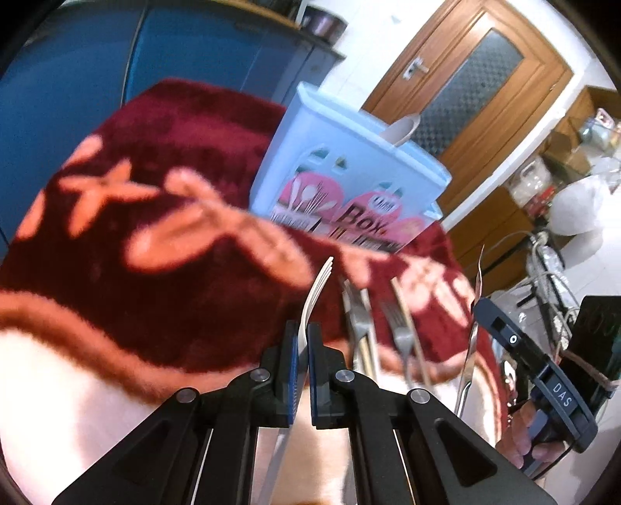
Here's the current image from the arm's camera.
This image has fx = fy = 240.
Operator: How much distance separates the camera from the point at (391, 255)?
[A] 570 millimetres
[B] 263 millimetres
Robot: [B] 263 millimetres
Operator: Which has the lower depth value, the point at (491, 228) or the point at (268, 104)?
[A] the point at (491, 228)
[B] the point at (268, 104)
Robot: [B] the point at (268, 104)
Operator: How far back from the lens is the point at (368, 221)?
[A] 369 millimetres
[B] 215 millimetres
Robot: [B] 215 millimetres
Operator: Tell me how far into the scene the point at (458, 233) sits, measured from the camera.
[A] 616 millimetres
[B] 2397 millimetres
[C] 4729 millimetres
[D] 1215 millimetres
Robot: [D] 1215 millimetres
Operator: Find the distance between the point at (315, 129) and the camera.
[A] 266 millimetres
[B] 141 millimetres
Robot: [B] 141 millimetres
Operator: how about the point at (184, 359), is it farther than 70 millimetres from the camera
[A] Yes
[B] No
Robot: [A] Yes
